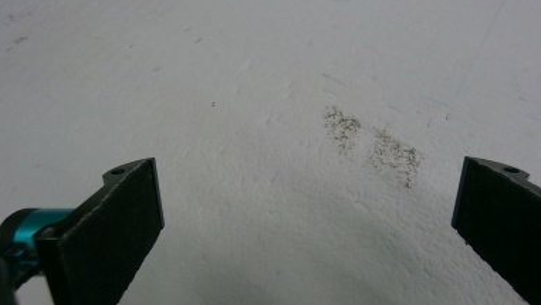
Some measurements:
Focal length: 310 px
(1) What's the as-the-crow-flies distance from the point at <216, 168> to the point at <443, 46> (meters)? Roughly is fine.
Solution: Approximately 0.14 m.
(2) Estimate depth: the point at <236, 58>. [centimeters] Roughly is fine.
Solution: Approximately 18 cm.
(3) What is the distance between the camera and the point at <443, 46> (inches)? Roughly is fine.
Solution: Approximately 7 in.
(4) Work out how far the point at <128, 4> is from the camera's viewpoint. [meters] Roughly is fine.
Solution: Approximately 0.22 m.
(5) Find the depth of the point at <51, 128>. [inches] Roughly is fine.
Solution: Approximately 7 in.
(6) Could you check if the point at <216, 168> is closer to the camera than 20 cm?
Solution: Yes.
